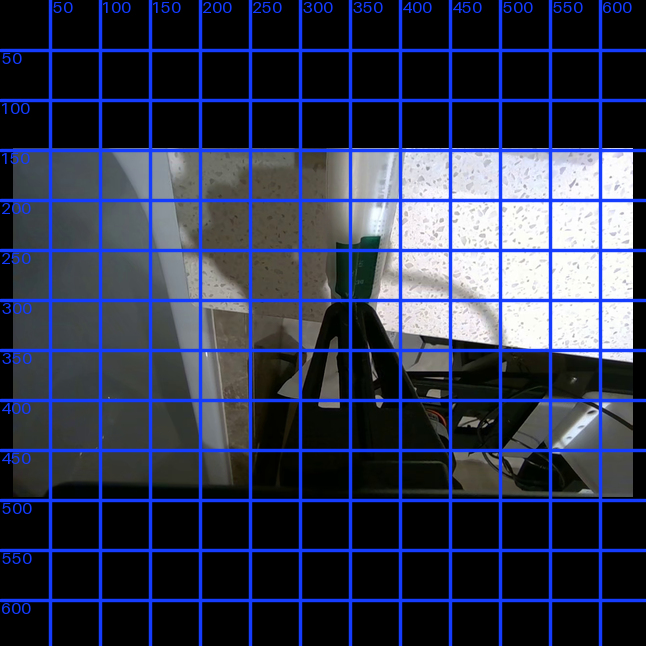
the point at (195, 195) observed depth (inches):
8.6
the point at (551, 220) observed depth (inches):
8.5
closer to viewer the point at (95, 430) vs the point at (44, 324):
point at (44, 324)
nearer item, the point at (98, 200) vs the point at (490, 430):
point at (490, 430)
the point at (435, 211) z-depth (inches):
8.5
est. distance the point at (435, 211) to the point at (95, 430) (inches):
69.7
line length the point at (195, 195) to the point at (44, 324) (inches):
47.2
